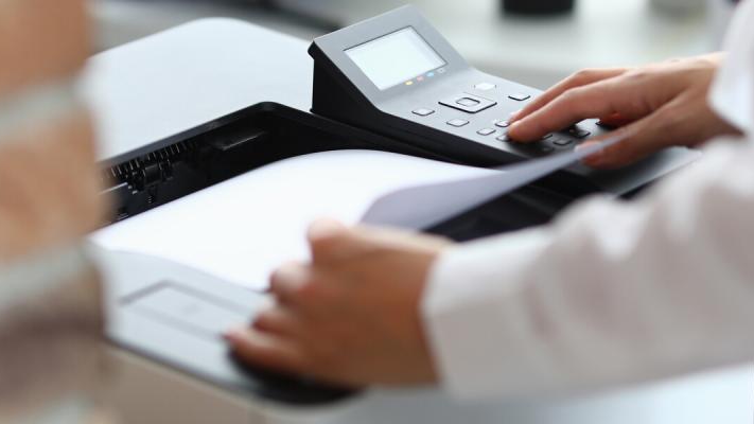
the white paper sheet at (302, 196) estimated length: 0.30 m
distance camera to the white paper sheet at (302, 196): 1.26 m
